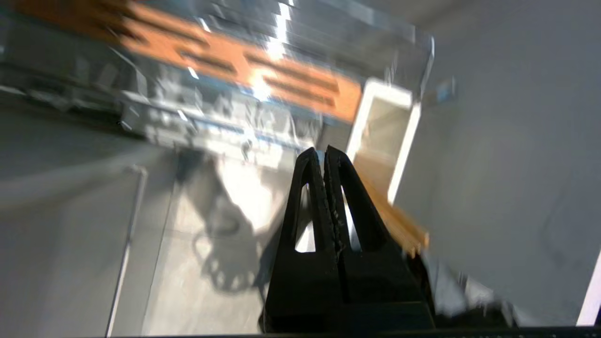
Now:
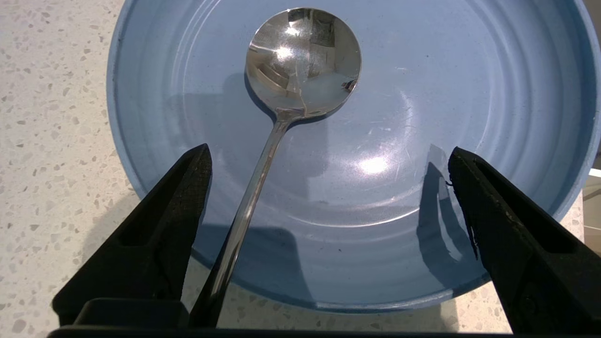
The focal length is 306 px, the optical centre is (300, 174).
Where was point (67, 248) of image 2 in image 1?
out of view
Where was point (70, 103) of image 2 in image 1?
out of view
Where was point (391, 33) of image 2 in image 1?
out of view
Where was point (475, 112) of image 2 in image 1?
out of view
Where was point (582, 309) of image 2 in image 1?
on the gripper
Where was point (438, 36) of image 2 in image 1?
out of view
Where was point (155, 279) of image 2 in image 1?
on the gripper
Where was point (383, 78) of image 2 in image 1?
out of view
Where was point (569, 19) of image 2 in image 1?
out of view
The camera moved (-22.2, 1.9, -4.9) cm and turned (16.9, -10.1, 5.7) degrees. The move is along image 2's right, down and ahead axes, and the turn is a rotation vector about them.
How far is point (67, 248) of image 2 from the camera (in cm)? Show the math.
Same point in image 1: out of view, so can't triangulate
Depth by eye ≈ 13.1 cm
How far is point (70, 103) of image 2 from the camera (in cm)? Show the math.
Same point in image 1: out of view, so can't triangulate
Depth by eye ≈ 15.0 cm
